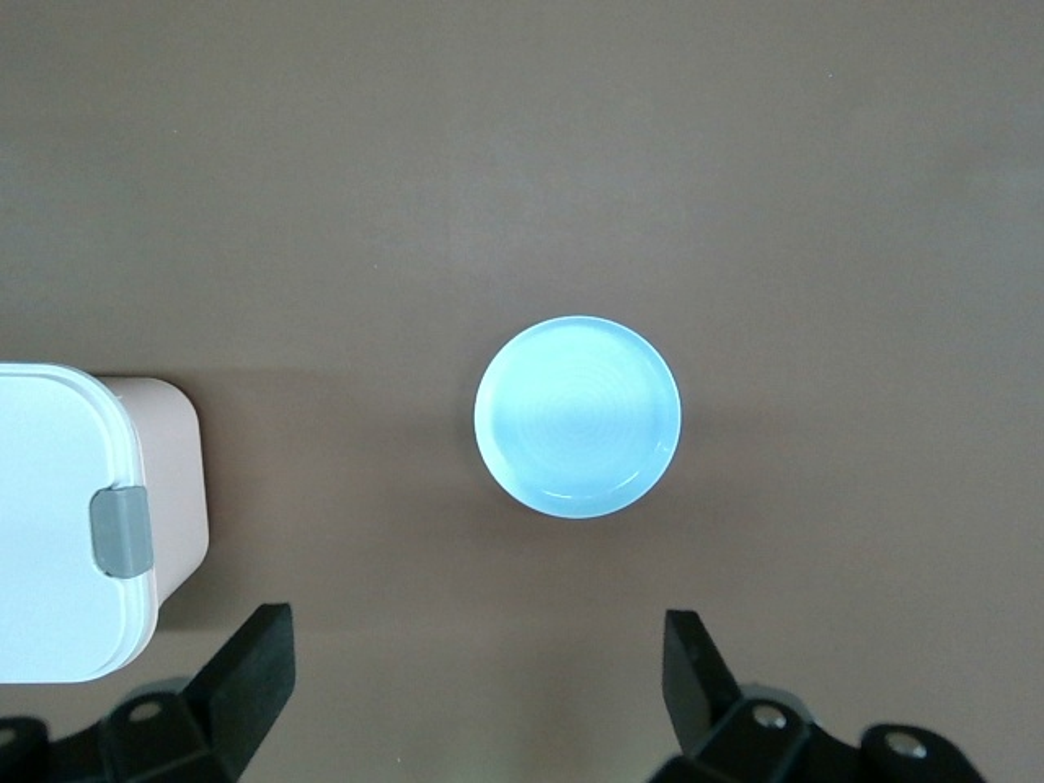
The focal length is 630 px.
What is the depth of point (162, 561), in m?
0.487
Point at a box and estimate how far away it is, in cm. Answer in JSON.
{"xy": [66, 524], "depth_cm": 44.0}
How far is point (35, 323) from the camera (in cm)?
58.3
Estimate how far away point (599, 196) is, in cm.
55.4
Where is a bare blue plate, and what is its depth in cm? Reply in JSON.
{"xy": [578, 415], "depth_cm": 57.9}
